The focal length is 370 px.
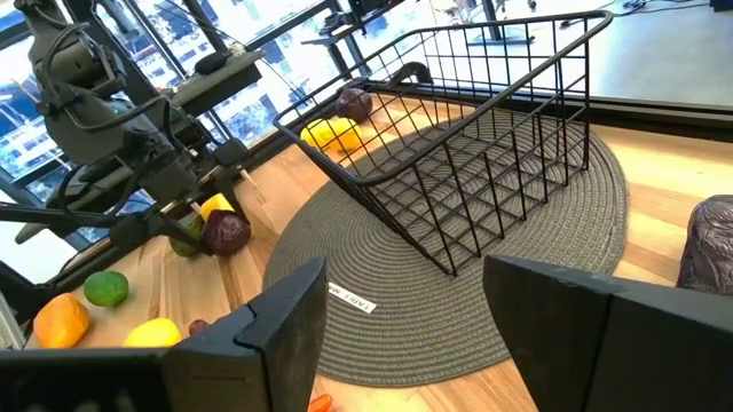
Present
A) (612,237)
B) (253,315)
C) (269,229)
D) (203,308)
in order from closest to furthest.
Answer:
(253,315) < (612,237) < (203,308) < (269,229)

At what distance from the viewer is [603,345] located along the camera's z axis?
0.189 feet

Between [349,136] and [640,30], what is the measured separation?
9.114ft

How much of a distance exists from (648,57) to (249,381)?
2.767 meters

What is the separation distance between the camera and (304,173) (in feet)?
1.994

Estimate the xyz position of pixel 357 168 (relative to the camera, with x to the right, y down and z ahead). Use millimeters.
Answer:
(-24, -55, 533)

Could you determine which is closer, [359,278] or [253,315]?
[253,315]

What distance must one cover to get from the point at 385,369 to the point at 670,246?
0.212m

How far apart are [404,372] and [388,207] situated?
0.201 m

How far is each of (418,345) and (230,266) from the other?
0.302 m

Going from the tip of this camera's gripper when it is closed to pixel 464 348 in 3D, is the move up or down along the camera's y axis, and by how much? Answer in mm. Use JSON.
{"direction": "down", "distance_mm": 79}

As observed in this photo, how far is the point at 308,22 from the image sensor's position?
3.419 m

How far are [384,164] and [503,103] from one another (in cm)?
17.5

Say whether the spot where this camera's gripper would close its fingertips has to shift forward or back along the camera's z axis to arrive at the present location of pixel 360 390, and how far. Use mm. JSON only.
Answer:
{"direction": "forward", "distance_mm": 153}

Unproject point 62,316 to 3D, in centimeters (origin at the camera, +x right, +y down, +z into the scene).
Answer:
(-41.5, 14.5, 48.6)

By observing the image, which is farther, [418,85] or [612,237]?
[418,85]

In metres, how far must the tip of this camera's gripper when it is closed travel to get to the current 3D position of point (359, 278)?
0.249

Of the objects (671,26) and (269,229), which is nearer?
(269,229)

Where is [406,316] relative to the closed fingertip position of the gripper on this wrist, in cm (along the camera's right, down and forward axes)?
(1.5, 6.9, 18.5)

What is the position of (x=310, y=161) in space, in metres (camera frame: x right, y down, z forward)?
(-0.108, -0.077, 0.633)

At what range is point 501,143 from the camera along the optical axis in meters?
0.428

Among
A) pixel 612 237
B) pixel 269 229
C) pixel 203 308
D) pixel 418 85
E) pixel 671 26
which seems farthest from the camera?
pixel 671 26

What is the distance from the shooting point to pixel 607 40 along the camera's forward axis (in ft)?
8.225

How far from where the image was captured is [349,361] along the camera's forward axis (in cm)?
28.5

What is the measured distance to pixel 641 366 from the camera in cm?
5.0

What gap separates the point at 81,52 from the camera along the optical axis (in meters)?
0.375

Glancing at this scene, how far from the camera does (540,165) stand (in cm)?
36.7
